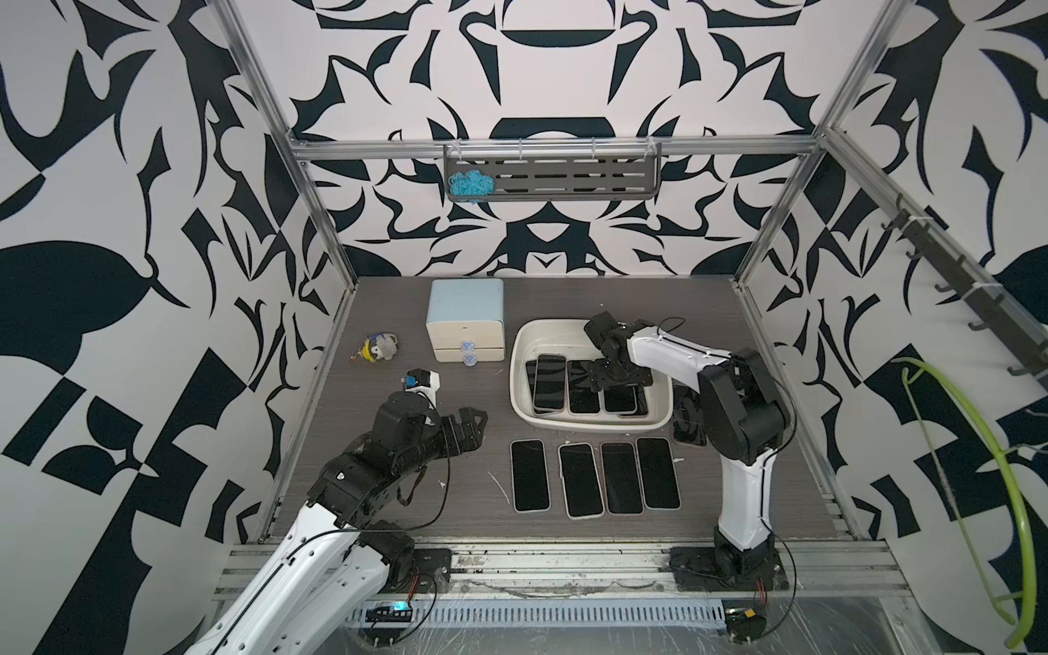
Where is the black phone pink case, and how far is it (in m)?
(528, 456), 0.885 m
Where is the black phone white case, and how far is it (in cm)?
(619, 459), 90.4 cm
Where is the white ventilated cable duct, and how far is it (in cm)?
(537, 611), 71.7 cm
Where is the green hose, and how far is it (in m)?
(1029, 619), 0.503 m
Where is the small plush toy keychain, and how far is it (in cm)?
(381, 347), 101.7 cm
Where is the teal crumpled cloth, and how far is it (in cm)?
(472, 184), 92.2 cm
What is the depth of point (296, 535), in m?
0.467
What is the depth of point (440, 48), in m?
0.799
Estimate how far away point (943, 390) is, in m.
0.654
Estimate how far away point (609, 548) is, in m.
0.786
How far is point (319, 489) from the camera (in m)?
0.498
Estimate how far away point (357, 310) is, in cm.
118.7
